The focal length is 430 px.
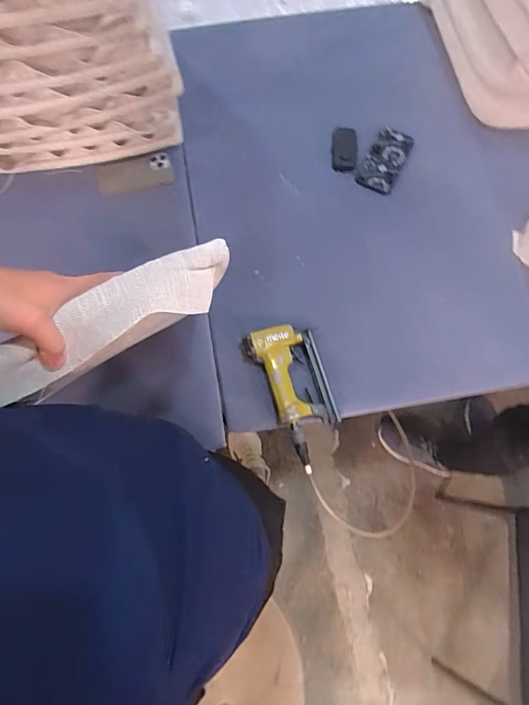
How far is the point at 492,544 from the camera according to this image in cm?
152.0

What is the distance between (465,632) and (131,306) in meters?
1.609

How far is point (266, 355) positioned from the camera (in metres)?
0.801

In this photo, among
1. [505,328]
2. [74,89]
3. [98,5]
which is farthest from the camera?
[505,328]

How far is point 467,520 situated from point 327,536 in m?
0.477

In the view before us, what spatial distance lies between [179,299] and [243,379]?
1.369ft

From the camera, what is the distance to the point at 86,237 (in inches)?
37.12

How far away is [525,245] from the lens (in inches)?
36.47

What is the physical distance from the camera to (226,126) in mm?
1011

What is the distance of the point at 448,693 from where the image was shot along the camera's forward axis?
1485 mm

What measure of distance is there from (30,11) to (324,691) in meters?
1.831

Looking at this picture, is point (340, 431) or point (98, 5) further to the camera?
point (340, 431)

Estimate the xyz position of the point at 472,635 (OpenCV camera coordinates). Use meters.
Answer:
(0.647, 0.879, 1.476)

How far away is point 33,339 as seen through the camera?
40.4 centimetres

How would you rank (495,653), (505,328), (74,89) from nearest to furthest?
(74,89), (505,328), (495,653)

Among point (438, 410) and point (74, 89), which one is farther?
point (438, 410)

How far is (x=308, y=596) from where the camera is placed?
1497 millimetres

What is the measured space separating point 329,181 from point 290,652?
3.208 feet

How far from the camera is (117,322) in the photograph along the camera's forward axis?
1.388ft

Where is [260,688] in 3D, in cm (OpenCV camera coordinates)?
(-1.1, 63.2, 87.2)

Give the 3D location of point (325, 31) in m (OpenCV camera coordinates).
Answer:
(0.150, -0.798, 1.020)

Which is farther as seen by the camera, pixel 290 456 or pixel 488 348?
pixel 290 456

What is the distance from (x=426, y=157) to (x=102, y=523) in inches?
40.67
